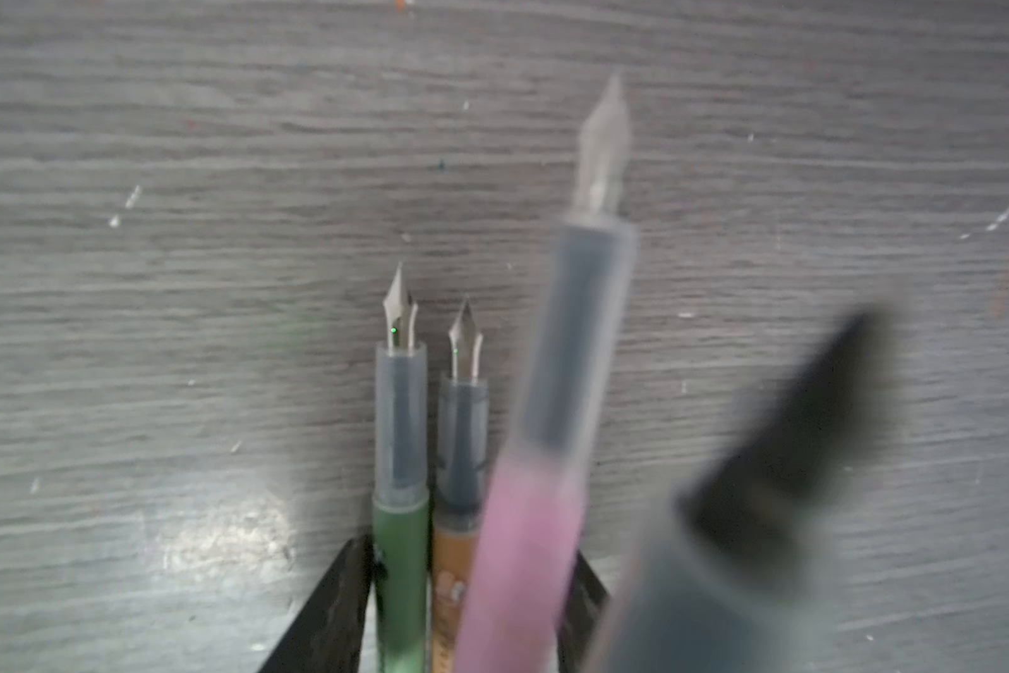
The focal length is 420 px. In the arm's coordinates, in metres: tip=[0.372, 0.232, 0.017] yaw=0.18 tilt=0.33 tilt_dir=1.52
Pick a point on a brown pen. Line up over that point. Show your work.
Brown pen: pixel (453, 563)
Going straight down, the gripper lands at: (461, 558)
Error right in the image: about -0.003 m
Error up in the image: about 0.003 m
Image right, in the arm's axes = (cos(yaw), sin(yaw)) = (cos(0.18), sin(0.18)) = (0.984, 0.179)
Image up, in the arm's axes = (-sin(yaw), cos(yaw)) = (-0.179, 0.984)
Move = error right * image right + error up * image up = -0.003 * (0.984, 0.179) + 0.003 * (-0.179, 0.984) = (-0.003, 0.002) m
New position = tip + move = (0.372, 0.232) + (-0.003, 0.002) = (0.369, 0.234) m
Distance to move = sqrt((-0.003)^2 + 0.002^2) = 0.004 m
Lined up before moving (within 0.02 m)? 0.004 < 0.02, so yes
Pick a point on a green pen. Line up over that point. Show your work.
Green pen: pixel (401, 524)
Going straight down, the gripper lands at: (461, 558)
Error right in the image: about -0.013 m
Error up in the image: about 0.012 m
Image right, in the arm's axes = (cos(yaw), sin(yaw)) = (cos(0.18), sin(0.18)) = (0.984, 0.179)
Image up, in the arm's axes = (-sin(yaw), cos(yaw)) = (-0.179, 0.984)
Move = error right * image right + error up * image up = -0.013 * (0.984, 0.179) + 0.012 * (-0.179, 0.984) = (-0.015, 0.009) m
New position = tip + move = (0.372, 0.232) + (-0.015, 0.009) = (0.357, 0.241) m
Distance to move = sqrt((-0.015)^2 + 0.009^2) = 0.017 m
Lined up before moving (within 0.02 m)? 0.017 < 0.02, so yes
